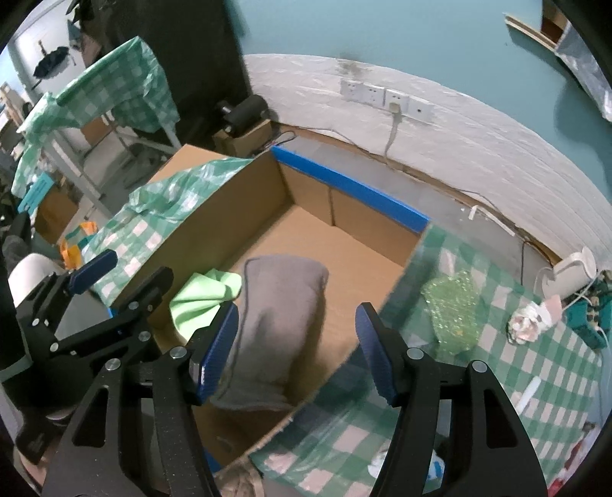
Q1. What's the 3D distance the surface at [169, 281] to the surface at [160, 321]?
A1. About 19.5 cm

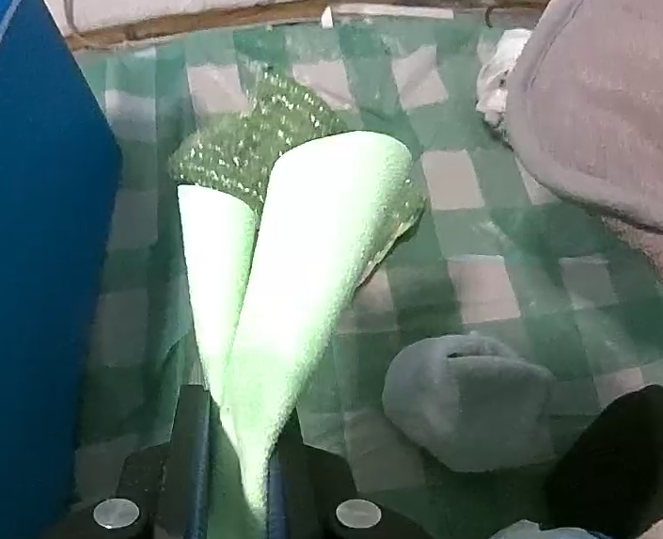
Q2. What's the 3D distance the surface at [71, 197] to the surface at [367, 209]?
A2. About 14.1 cm

